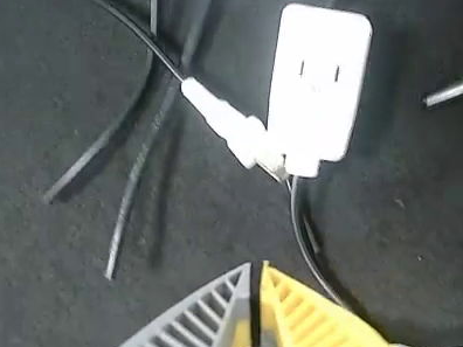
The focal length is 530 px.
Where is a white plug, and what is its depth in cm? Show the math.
Position in the image: (323, 43)
Edge pixels: (302, 175), (329, 10)
Span in the image = sqrt((329 - 302)^2 + (175 - 10)^2) = 167 px
Physical span ≈ 5.6 cm
Distance = focal length * physical span / span in the image = 530 * 5.6 / 167 = 17.8 cm
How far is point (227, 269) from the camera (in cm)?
21.8
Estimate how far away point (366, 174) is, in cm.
20.0
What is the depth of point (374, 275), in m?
0.199
